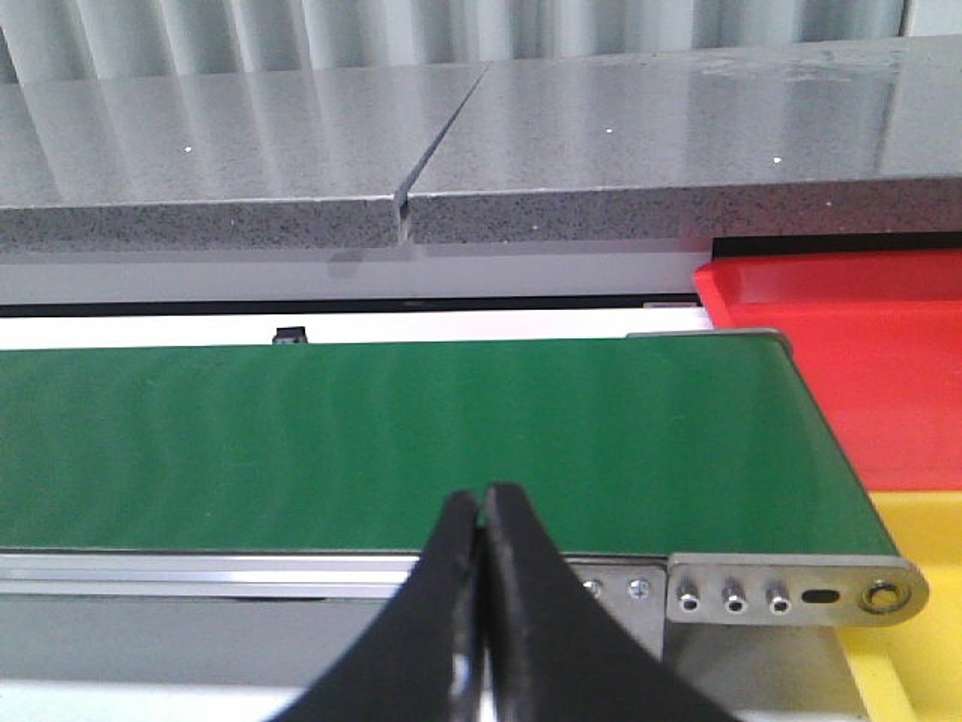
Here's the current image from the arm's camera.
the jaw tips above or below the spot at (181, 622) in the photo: above
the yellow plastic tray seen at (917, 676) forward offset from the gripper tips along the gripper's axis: 12 centimetres
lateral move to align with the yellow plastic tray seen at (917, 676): 16 centimetres right
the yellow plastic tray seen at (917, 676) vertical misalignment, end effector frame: 14 centimetres down
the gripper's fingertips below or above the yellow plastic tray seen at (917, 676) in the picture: above
